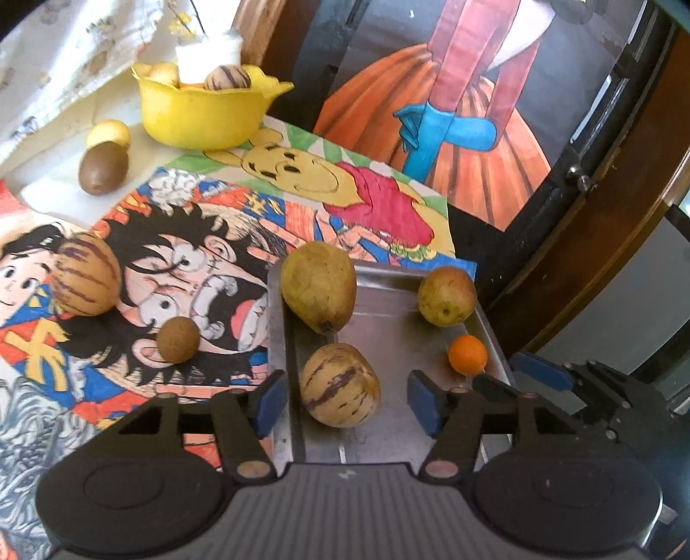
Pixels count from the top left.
[INFO] camera depth of the striped melon-like fruit at x=341, y=386: 16 cm
[INFO] distant one of the kiwi at x=102, y=168, the small brown fruit at x=178, y=340: the kiwi
[INFO] closer one (the large pear at x=319, y=286, the smaller pear at x=446, y=295): the large pear
[INFO] nearer item, the point at x=498, y=163 vs the point at x=608, y=358: the point at x=608, y=358
[INFO] the yellow bowl at x=207, y=116 depth: 29 cm
[INFO] how much farther the point at x=463, y=178 is than the metal tray at x=483, y=321: 45 cm
[INFO] spatial distance the large pear at x=319, y=286 to the yellow bowl at x=207, y=116: 25 cm
